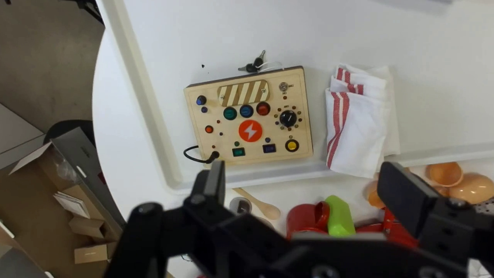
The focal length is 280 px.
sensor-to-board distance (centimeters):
46
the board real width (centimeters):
19
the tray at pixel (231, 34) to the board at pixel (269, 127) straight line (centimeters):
16
